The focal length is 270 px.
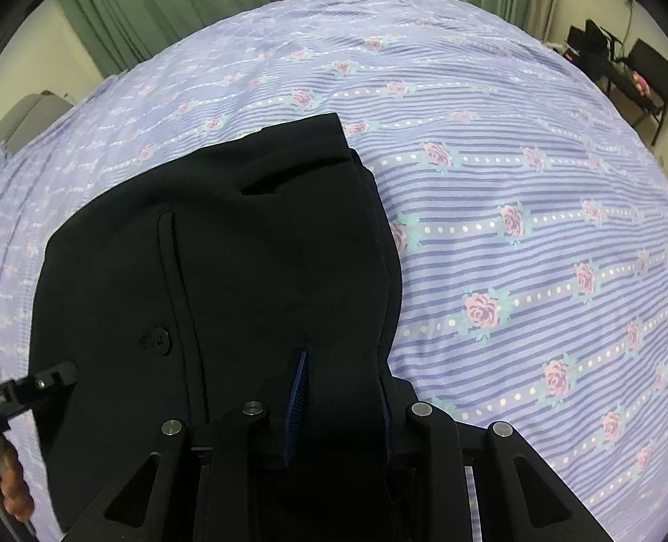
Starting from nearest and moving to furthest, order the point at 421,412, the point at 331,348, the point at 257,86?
the point at 421,412 < the point at 331,348 < the point at 257,86

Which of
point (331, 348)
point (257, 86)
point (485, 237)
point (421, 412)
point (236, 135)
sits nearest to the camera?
point (421, 412)

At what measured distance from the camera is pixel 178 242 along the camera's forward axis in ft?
0.499

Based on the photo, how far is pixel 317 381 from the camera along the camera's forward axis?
10.5 cm

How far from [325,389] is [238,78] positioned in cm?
32.6

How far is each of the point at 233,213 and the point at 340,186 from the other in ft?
0.207

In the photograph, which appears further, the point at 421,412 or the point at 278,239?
the point at 278,239

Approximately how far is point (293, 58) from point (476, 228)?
277mm

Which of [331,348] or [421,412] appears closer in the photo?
[421,412]

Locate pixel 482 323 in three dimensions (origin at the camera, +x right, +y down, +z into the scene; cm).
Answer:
(7.3, 2.5, 12.0)

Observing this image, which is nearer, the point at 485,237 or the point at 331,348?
the point at 331,348

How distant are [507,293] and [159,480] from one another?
0.534 ft

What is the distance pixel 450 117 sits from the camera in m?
0.179

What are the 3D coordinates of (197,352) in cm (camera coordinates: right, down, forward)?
(-7.1, 4.2, 12.5)

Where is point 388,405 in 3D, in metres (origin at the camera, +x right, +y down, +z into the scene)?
(0.018, 0.044, 0.081)

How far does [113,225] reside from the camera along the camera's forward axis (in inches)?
6.47

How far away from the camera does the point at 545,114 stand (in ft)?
0.595

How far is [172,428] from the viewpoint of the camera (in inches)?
2.44

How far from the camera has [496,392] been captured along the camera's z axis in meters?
0.106

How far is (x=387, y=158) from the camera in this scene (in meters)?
0.166

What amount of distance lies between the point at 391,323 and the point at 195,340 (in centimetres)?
10.1

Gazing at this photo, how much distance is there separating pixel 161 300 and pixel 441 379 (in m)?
0.158

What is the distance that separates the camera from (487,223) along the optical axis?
5.54 inches
